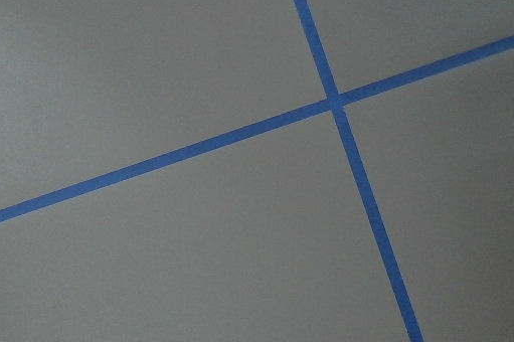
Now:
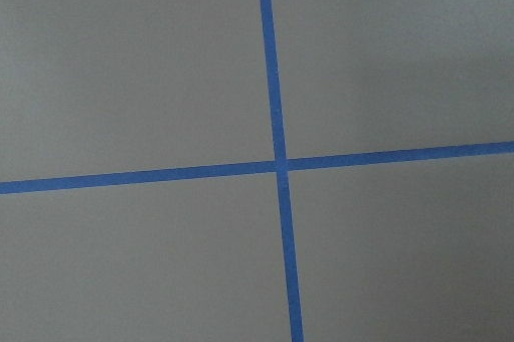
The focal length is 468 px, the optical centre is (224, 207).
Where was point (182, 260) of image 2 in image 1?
[257, 220]
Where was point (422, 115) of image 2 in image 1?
[471, 12]
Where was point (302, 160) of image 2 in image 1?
[355, 91]
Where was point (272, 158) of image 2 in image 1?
[323, 97]
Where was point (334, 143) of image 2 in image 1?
[384, 65]
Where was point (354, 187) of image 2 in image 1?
[416, 105]
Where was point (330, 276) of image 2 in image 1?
[411, 201]
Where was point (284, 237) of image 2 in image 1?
[354, 174]
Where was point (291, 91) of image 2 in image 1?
[326, 23]
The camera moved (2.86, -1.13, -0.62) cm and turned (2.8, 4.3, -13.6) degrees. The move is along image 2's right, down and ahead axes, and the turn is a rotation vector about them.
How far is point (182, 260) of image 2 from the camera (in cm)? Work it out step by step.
In image 1: (257, 220)
Lens distortion: small
With the camera's turn undone = (257, 220) rotated by (-2.8, -4.3, 13.6) degrees = (216, 246)
Shift in x = 216 - 182 = 34 px
Pixels from centre = 216 - 224 = -8 px
Depth = (focal length × move right - pixels from centre × move ahead) / shift = (468 × 2.86 - (-8) × (-0.62)) / 34 = (1338.48 - 4.96) / 34 = 1333.52 / 34 = 39.2 cm
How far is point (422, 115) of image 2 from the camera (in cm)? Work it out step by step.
In image 1: (471, 12)
Lens distortion: small
With the camera's turn undone = (471, 12) rotated by (-2.8, -4.3, 13.6) degrees = (458, 101)
Shift in x = 458 - 422 = 36 px
Pixels from centre = 458 - 224 = 234 px
Depth = (focal length × move right - pixels from centre × move ahead) / shift = (468 × 2.86 - 234 × (-0.62)) / 36 = (1338.48 - (-145.08)) / 36 = 1483.56 / 36 = 41.2 cm
